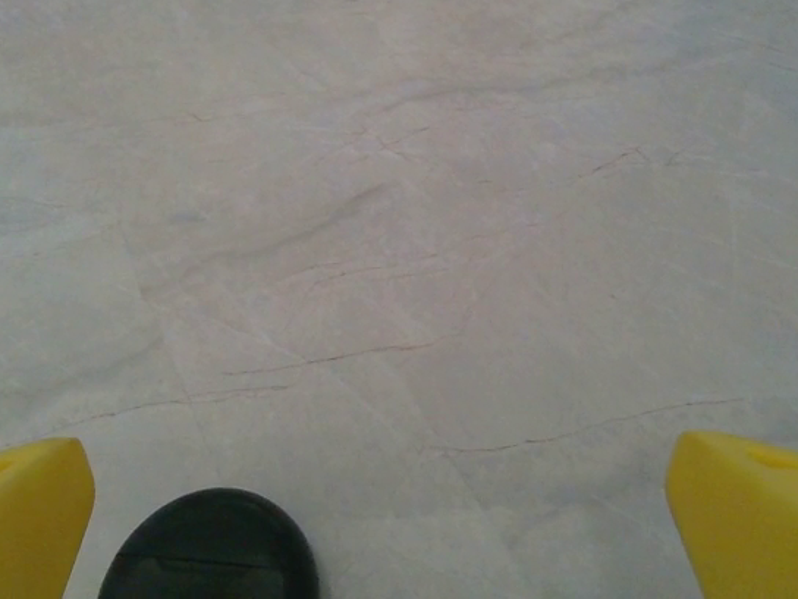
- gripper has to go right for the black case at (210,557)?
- No.
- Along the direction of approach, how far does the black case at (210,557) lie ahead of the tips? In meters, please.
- Approx. 0.016 meters.
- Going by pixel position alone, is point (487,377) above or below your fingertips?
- Above.
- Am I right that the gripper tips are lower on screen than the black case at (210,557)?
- No.
